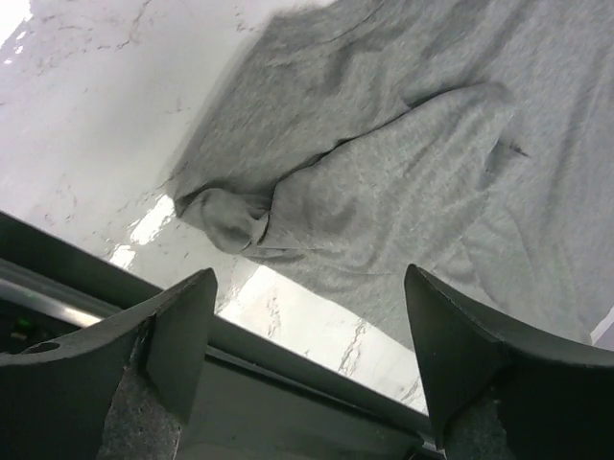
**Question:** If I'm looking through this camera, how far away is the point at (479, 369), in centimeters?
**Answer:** ~8.3cm

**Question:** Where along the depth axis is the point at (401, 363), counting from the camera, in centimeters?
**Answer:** ~42.6cm

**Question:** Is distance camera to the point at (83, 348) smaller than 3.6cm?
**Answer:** no

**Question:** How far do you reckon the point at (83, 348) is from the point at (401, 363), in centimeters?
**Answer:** ~40.3cm

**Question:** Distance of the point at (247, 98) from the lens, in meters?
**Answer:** ~0.217m

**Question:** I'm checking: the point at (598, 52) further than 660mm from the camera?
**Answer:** no

